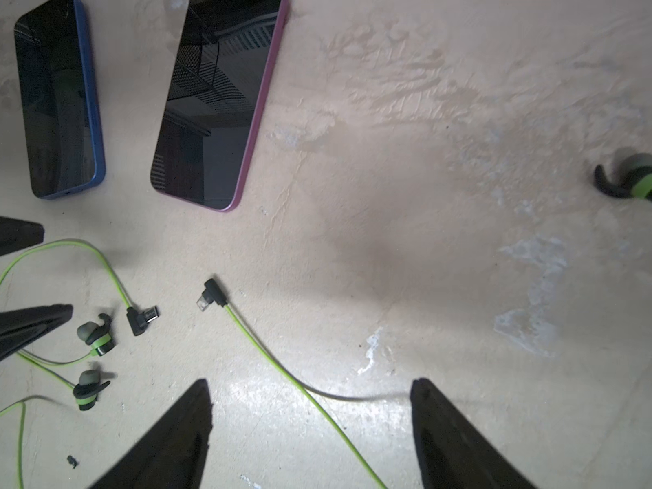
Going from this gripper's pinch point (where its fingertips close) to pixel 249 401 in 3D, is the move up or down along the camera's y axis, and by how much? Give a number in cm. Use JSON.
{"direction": "down", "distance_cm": 4.9}

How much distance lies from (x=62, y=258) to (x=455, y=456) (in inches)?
11.61

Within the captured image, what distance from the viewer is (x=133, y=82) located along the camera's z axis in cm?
20.9

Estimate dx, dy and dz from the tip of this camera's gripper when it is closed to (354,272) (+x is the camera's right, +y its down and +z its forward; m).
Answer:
(0.022, -0.034, 0.077)

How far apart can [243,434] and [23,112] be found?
1.008 ft

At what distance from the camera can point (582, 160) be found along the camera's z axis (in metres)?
0.152

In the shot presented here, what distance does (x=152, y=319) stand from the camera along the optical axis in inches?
7.76

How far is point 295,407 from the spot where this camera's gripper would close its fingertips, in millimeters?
96

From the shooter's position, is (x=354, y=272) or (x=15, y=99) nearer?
(x=354, y=272)

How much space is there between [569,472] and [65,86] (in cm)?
41.6

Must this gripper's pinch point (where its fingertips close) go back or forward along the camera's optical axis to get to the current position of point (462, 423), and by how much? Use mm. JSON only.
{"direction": "back", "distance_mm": 19}

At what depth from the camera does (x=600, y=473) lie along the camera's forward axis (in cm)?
14.8

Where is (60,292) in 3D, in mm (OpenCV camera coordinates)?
(-221, 38, 217)

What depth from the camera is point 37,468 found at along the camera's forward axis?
0.710 ft

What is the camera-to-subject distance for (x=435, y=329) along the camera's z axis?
16.3cm

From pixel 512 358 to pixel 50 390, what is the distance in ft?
1.115

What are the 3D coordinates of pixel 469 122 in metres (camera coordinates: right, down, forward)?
(0.082, -0.065, 0.162)

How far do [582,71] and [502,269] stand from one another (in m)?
0.106

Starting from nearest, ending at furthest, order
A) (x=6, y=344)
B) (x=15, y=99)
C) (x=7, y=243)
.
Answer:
(x=6, y=344) → (x=7, y=243) → (x=15, y=99)

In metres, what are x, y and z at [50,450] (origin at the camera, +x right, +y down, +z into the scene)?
(-0.227, 0.158, 0.214)

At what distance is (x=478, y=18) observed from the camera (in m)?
0.162

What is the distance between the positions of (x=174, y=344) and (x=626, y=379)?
0.266 metres

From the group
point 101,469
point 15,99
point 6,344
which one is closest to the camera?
point 6,344

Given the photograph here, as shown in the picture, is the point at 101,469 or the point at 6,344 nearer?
the point at 6,344

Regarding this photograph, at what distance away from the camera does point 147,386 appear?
199 mm

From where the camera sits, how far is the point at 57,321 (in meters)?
0.160

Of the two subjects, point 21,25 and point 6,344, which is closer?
point 6,344
